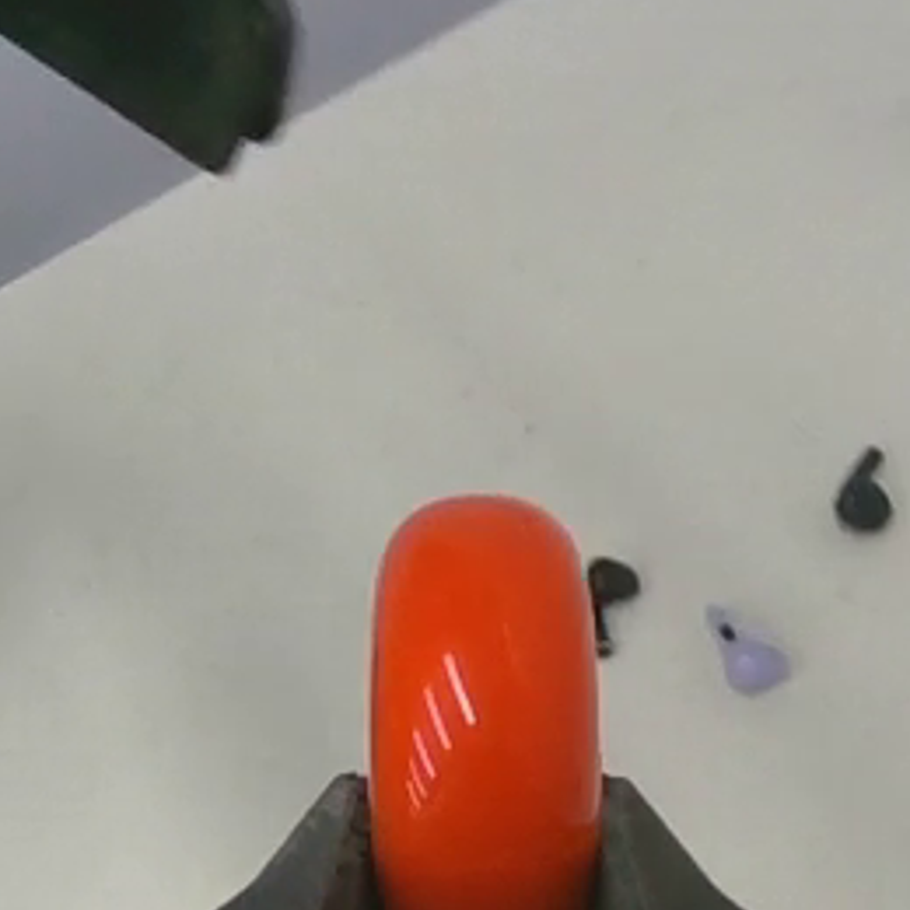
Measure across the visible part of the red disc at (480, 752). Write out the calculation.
Actual size ≈ 2.0 cm
Edge pixels: (372, 752), (596, 752)
Size in pixels = 596 - 372 = 224 px
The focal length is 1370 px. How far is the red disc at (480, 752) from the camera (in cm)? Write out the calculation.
Distance = focal length * actual size / size in pixels = 1370 * 2.0 / 224 = 12.2 cm
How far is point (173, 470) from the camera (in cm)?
51.4
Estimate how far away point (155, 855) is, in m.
0.400
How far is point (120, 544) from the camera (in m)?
0.496
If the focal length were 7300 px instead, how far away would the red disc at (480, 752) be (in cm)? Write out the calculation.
Distance = focal length * actual size / size in pixels = 7300 * 2.0 / 224 = 65.2 cm
